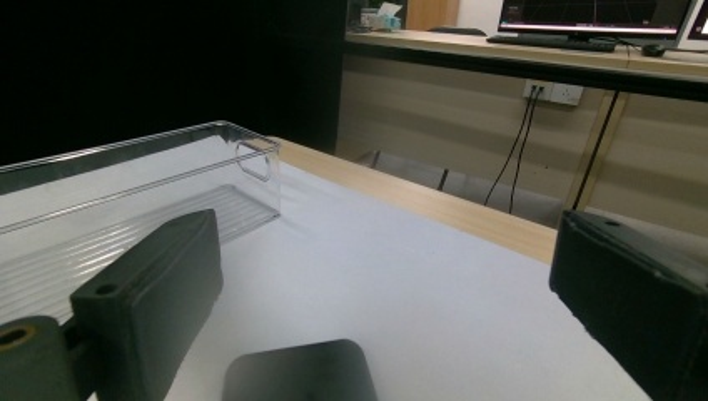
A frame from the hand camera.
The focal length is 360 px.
Point to the bin.
(126,219)
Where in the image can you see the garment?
can't see any garment
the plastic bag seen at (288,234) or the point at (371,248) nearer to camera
no plastic bag visible
